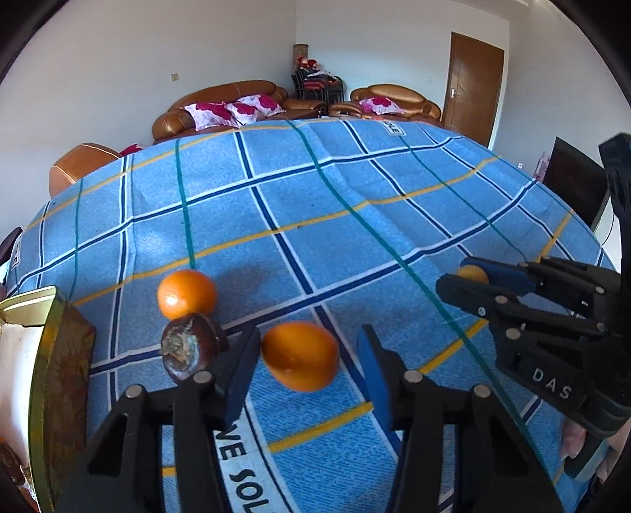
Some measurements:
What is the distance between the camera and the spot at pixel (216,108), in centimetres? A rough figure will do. Around 179 cm
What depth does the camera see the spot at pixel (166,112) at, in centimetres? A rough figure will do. Around 179 cm
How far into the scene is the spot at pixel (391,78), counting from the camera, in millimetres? Around 2719 mm
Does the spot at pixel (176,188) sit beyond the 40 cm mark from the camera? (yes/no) No
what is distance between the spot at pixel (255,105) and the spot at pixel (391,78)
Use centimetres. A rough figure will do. Around 230 cm
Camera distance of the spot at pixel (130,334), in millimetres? Around 136 mm
